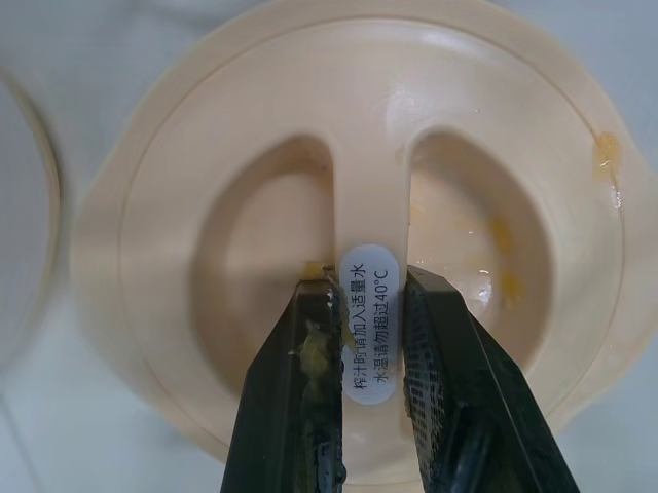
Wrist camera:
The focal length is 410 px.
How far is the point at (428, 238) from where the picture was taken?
4.2 inches

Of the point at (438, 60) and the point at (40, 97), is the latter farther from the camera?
yes

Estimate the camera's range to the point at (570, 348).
4.1 inches

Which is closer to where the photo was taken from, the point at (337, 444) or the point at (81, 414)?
the point at (337, 444)

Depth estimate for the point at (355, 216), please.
3.6 inches

